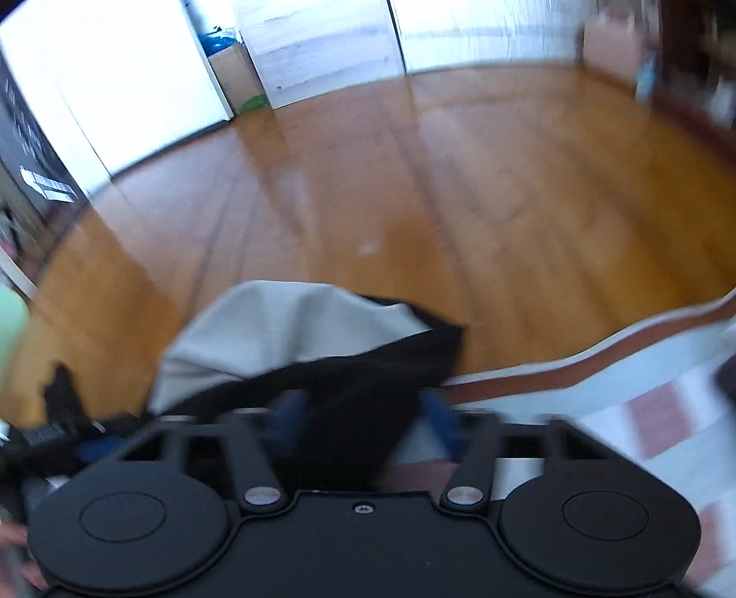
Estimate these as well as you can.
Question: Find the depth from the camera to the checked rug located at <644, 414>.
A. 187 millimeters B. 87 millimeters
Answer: A. 187 millimeters

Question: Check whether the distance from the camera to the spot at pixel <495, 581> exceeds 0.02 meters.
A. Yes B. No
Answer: A. Yes

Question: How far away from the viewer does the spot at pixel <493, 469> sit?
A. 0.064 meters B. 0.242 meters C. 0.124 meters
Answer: A. 0.064 meters

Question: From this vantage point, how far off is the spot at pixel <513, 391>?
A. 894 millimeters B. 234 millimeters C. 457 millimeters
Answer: B. 234 millimeters

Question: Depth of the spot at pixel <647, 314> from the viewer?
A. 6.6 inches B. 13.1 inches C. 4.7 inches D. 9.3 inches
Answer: D. 9.3 inches

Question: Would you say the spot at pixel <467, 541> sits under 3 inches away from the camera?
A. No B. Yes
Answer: B. Yes

